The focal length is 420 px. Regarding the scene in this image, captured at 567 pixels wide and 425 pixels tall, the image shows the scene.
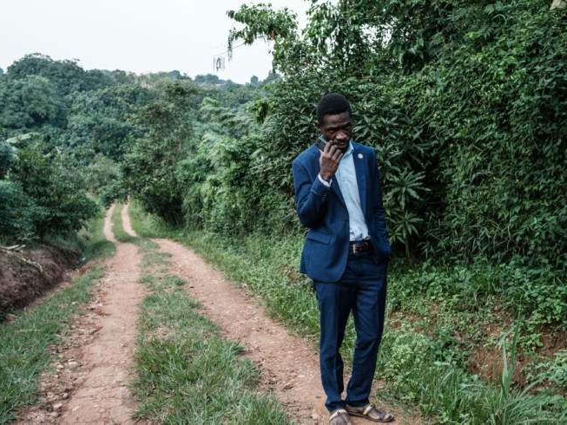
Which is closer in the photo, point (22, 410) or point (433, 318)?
point (22, 410)

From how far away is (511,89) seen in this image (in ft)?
15.0

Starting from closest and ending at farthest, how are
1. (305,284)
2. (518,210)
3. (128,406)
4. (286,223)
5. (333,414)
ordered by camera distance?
(333,414)
(128,406)
(518,210)
(305,284)
(286,223)

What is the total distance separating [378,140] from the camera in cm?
598

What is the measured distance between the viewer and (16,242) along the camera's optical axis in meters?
12.3

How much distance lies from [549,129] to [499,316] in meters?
2.01

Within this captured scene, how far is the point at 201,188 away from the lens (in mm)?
18985

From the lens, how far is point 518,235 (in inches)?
182

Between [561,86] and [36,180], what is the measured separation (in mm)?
17148

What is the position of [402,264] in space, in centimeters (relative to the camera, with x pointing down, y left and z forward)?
(77, -178, 629)

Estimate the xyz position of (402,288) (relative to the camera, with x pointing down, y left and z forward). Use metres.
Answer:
(1.04, -1.62, 5.72)

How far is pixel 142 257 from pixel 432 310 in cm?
1101

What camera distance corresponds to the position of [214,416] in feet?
10.5

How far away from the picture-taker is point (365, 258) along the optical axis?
2.94 m

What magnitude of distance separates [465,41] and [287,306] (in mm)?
4627

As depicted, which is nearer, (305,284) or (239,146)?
(305,284)

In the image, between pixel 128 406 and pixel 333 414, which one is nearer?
pixel 333 414

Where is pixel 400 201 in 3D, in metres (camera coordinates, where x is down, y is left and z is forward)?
(-0.15, -1.58, 5.65)

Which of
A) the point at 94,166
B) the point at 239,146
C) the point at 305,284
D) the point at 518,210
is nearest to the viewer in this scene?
the point at 518,210

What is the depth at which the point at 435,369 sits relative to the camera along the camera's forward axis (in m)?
3.67

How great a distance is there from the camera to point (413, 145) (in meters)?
5.83

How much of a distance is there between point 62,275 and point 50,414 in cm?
1080

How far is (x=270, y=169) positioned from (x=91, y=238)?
883 inches
